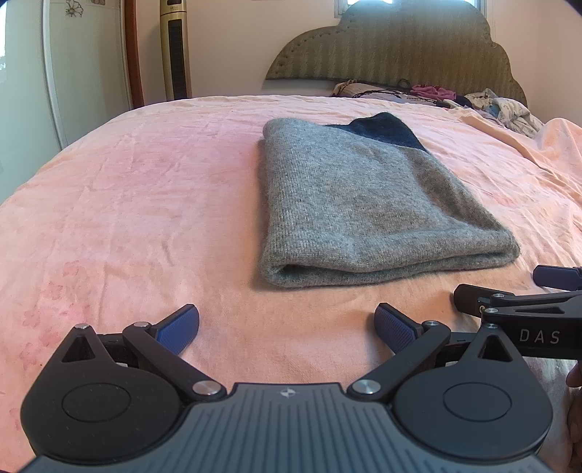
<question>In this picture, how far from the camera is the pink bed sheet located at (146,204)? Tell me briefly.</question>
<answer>About 0.247 m.</answer>
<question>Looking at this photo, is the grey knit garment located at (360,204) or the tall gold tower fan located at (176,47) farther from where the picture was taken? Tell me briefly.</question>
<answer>Looks like the tall gold tower fan.</answer>
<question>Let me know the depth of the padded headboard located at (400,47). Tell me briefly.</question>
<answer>Close to 1.203 m.</answer>
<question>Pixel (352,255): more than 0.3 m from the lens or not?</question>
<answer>no</answer>
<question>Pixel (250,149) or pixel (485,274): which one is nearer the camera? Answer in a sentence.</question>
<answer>The nearer one is pixel (485,274).</answer>
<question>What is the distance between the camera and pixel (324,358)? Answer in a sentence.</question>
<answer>Its depth is about 0.152 m.</answer>
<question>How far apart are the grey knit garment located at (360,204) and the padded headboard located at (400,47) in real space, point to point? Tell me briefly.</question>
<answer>About 1.607 m apart.</answer>
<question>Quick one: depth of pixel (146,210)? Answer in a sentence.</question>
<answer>Pixel (146,210) sits about 0.240 m away.</answer>
